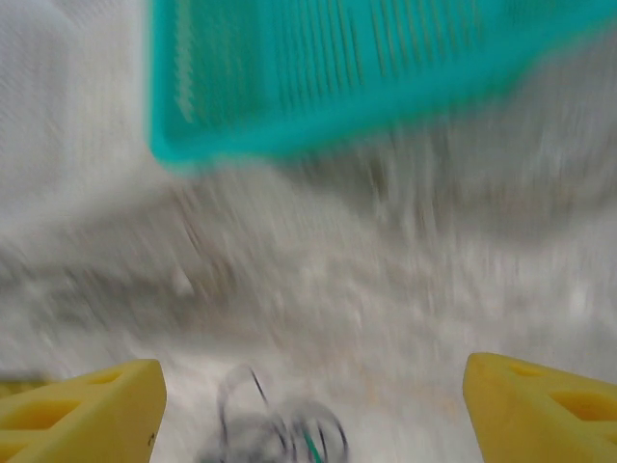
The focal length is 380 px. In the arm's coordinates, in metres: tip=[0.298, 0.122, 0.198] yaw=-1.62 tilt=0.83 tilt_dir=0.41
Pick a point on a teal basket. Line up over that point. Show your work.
Teal basket: at (280, 79)
Where the gripper would land: (432, 351)
Gap right in the image: about -0.104 m
Gap up in the image: about 0.232 m
Image right, in the arm's axes = (cos(yaw), sin(yaw)) = (cos(-1.62), sin(-1.62)) = (-0.049, -0.999)
Image up, in the arm's axes = (-sin(yaw), cos(yaw)) = (0.999, -0.049)
Move = gap right * image right + gap up * image up = -0.104 * (-0.049, -0.999) + 0.232 * (0.999, -0.049) = (0.237, 0.093) m
Goal = tip + move = (0.298, 0.122) + (0.237, 0.093) = (0.535, 0.215) m
Length of the move = sqrt(0.237^2 + 0.093^2) = 0.255 m
Lined up before moving (within 0.02 m)? 0.255 >= 0.02, so no
